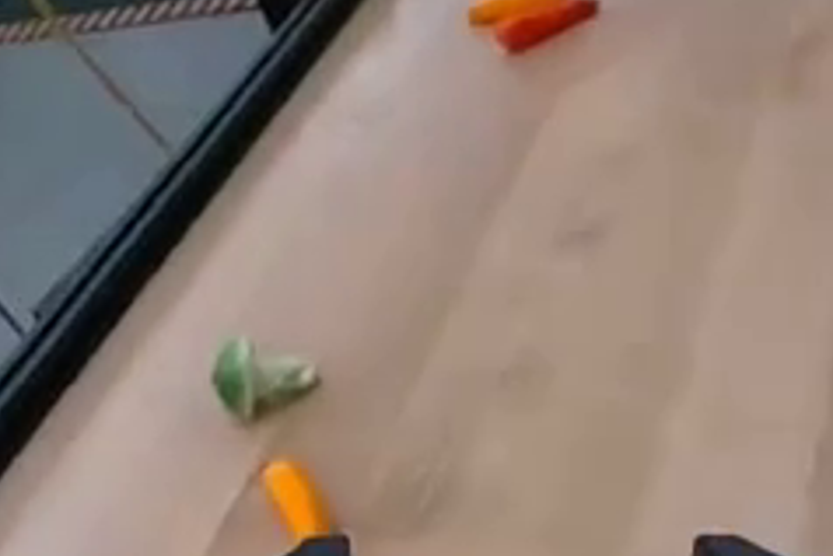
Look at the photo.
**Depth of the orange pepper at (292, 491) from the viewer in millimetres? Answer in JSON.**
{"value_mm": 370}

